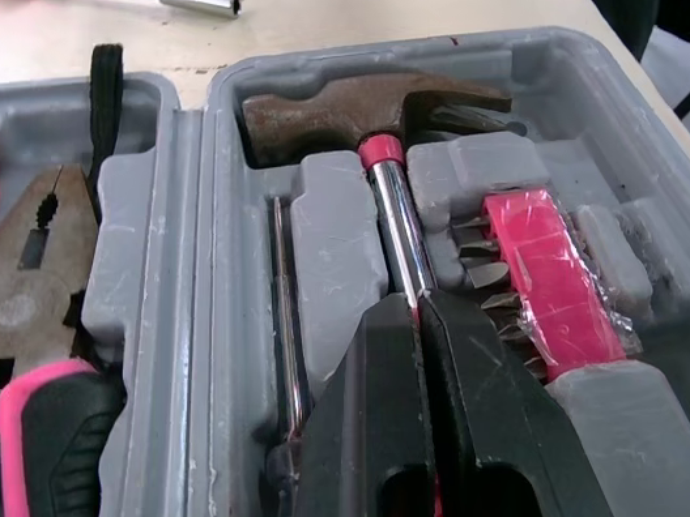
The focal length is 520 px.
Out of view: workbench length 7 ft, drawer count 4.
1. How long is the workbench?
7 ft
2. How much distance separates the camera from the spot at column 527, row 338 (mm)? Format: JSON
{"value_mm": 104}
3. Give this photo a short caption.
Tools in an open grey case
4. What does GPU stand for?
Graphics processing unit
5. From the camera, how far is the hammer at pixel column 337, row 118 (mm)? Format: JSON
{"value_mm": 139}
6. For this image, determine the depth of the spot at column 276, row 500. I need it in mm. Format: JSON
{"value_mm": 93}
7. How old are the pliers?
The photo can't tell me how old the pliers are.
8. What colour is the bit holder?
Pink
